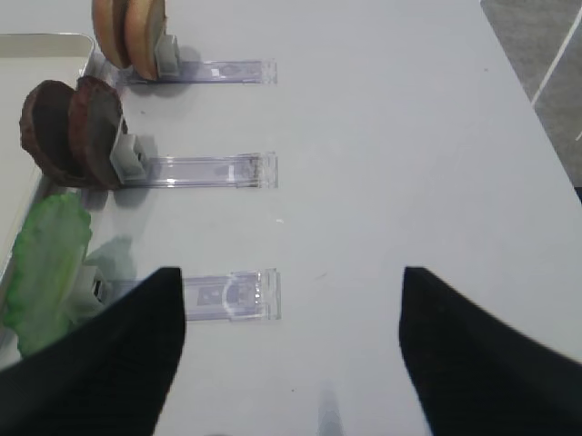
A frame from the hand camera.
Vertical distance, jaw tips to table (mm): 204
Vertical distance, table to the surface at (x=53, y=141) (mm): 66
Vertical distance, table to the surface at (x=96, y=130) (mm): 71
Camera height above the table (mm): 318
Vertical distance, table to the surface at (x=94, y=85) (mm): 90
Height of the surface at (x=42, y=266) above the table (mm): 88
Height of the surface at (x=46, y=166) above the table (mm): 58
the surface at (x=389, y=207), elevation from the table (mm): 0
